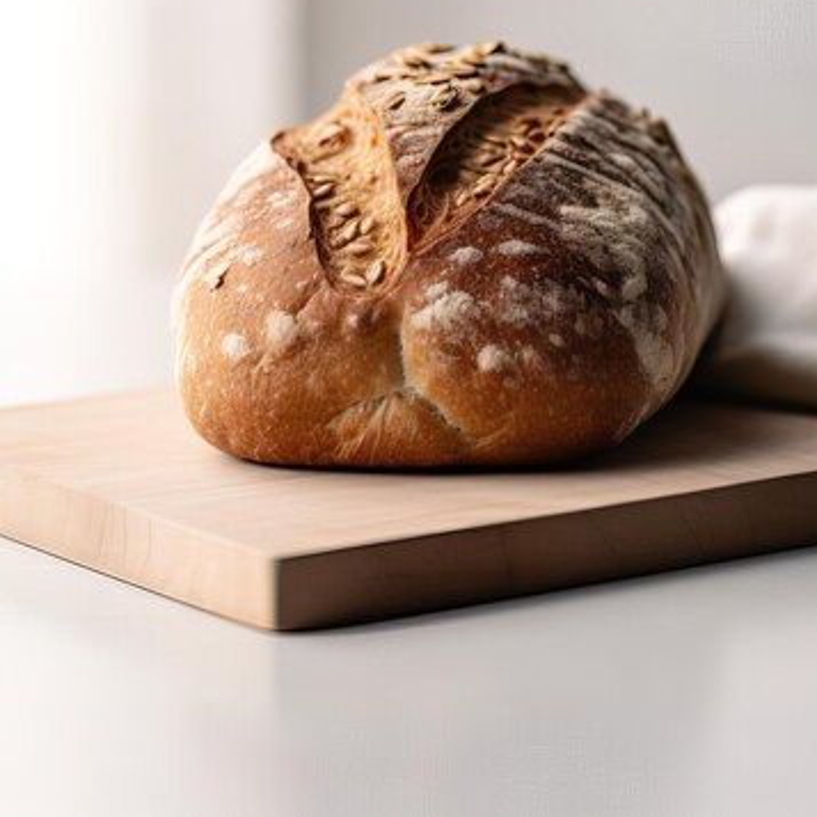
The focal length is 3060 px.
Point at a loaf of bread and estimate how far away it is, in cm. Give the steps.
Pixel: (449, 273)
Edge pixels: (179, 337), (706, 209)
Apparent size = sqrt((706 - 179)^2 + (337 - 209)^2) = 542 px
Actual size: about 20.0 cm
Distance = focal length * actual size / apparent size = 3060 * 20.0 / 542 = 112.9 cm
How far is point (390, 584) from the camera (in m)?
0.99
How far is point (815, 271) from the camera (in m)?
1.31
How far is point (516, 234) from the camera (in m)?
1.13
